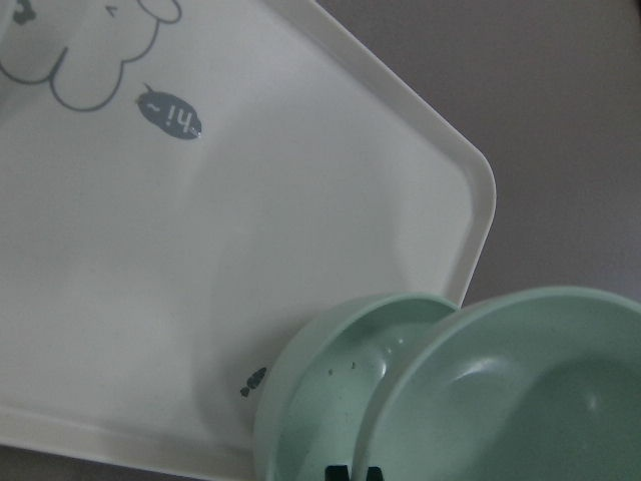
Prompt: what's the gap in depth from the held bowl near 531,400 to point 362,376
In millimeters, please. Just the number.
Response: 55

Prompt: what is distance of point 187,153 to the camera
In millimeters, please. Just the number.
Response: 207

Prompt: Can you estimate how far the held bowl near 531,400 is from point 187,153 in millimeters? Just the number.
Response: 187

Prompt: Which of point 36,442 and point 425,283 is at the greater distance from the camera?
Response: point 425,283

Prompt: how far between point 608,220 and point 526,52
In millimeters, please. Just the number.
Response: 178

